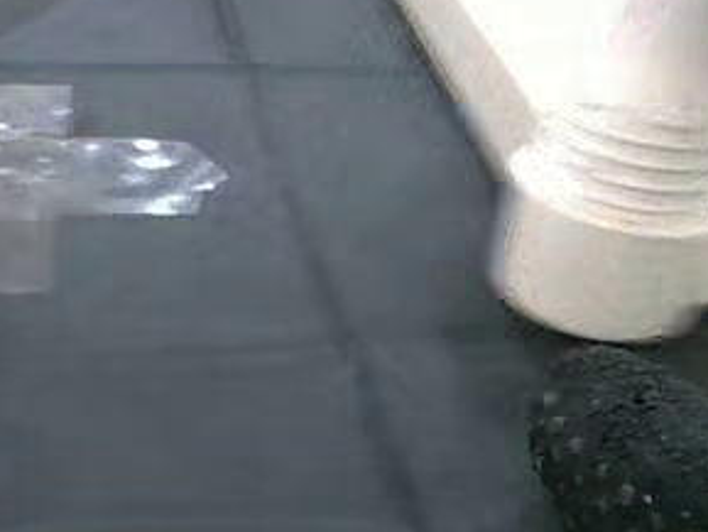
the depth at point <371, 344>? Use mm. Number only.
250

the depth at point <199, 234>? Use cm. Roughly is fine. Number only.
29

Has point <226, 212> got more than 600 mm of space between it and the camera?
No.

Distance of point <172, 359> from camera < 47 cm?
Yes.

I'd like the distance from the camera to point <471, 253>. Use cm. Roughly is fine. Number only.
29

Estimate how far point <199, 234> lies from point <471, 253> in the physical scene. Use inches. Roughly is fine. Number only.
3

